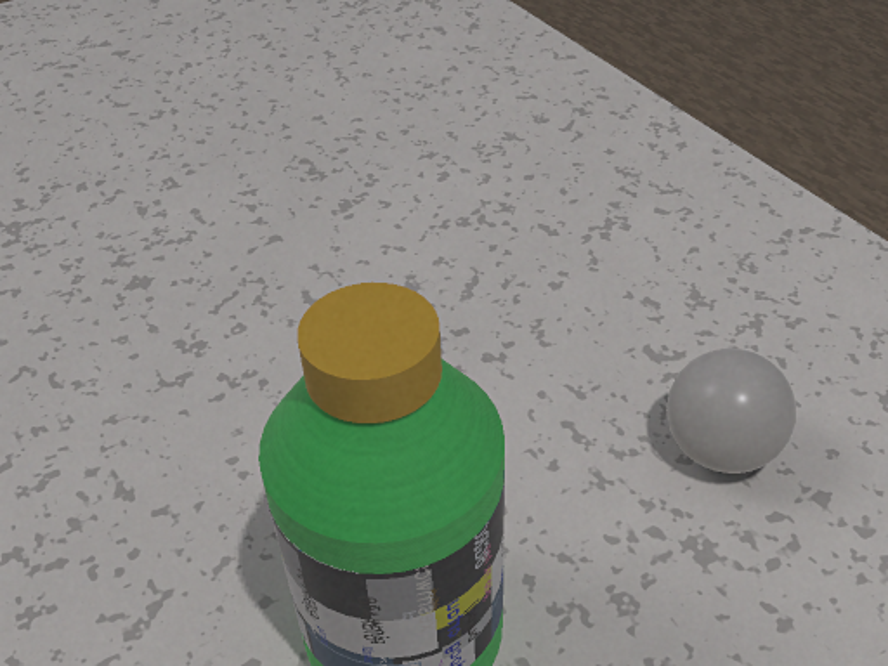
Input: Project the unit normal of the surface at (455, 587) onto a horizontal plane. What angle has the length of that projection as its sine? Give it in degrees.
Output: About 90°
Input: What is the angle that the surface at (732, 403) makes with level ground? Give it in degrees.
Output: About 37°
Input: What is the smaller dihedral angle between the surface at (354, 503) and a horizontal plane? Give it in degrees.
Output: About 56°
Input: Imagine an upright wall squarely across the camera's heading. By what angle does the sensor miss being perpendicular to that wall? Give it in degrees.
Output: About 47°
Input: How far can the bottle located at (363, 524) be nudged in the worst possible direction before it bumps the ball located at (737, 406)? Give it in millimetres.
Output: About 72 mm
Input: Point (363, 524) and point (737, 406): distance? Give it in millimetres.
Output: About 138 mm
